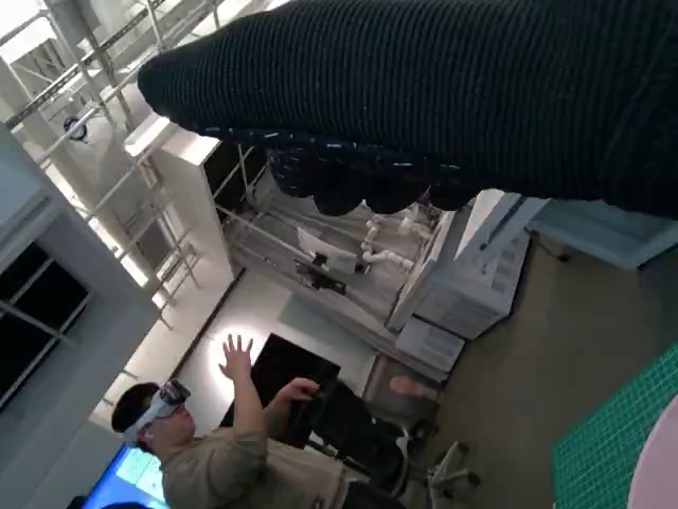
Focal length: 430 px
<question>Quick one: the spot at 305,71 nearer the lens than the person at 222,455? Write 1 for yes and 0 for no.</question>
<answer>1</answer>
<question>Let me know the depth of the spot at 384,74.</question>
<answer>7.1 centimeters</answer>
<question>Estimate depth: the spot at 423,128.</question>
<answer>7.0 centimeters</answer>
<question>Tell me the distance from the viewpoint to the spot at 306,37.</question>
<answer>7.5 centimeters</answer>
